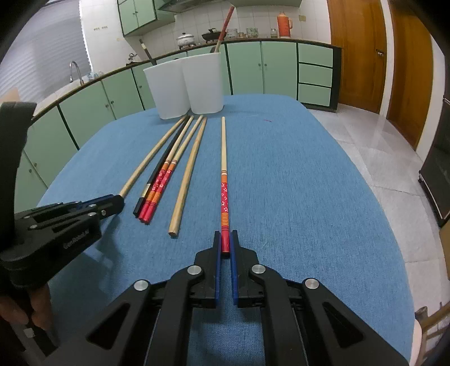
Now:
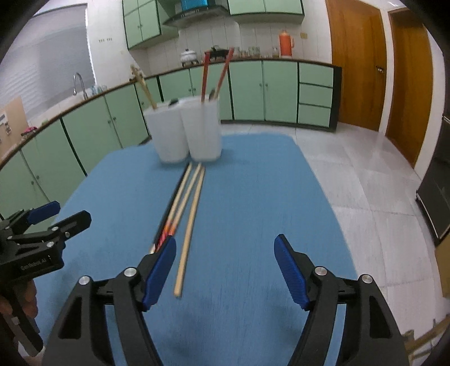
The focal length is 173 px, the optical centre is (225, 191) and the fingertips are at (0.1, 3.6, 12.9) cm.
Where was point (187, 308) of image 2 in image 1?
[186, 250]
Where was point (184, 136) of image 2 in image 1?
[185, 91]
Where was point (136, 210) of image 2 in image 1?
[132, 158]
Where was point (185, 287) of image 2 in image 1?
[183, 223]
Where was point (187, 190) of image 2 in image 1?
[188, 134]
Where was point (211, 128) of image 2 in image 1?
[213, 79]
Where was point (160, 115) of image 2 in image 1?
[160, 68]
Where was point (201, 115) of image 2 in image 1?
[203, 66]
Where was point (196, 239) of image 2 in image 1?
[197, 175]
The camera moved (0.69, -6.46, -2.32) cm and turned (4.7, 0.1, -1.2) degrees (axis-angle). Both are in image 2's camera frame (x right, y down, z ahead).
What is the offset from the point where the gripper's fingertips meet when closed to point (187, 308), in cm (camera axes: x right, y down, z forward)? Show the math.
In image 1: (186, 250)
Lens distortion: too large to triangulate
Depth ≈ 14.4 cm
Right of the camera ≈ -3.8 cm
Down from the camera ≈ 11.9 cm
From the fingertips = (right, down, depth) - fingertips = (-3.8, 11.9, 14.4) - (0.1, 3.6, 12.9) = (-3.9, 8.3, 1.5) cm
Between the fingers? no
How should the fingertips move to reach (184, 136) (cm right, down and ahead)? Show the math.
In image 1: (185, 91)
Lens distortion: too large to triangulate
Depth ≈ 33.4 cm
Right of the camera ≈ -8.2 cm
Down from the camera ≈ -11.2 cm
From the fingertips = (right, down, depth) - fingertips = (-8.2, -11.2, 33.4) - (0.1, 3.6, 12.9) = (-8.3, -14.8, 20.5) cm
Between the fingers? no
